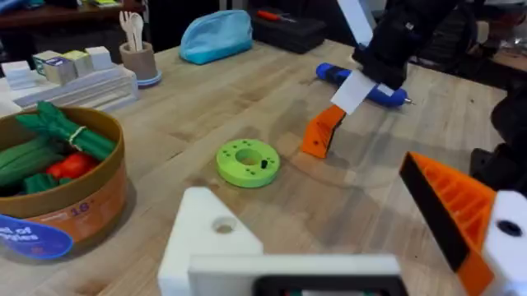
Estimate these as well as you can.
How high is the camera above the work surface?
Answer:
It's 281 mm up.
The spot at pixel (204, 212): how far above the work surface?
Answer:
It's 204 mm up.
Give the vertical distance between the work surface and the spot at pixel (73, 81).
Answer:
Its height is 52 mm.
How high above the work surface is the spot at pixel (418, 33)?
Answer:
It's 204 mm up.
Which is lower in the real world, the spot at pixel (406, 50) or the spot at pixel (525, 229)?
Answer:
It's the spot at pixel (406, 50).
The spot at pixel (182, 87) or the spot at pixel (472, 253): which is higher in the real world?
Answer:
The spot at pixel (472, 253) is higher.
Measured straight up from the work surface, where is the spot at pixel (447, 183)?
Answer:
Its height is 214 mm.
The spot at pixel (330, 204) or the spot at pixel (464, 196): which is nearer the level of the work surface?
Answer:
It's the spot at pixel (330, 204).
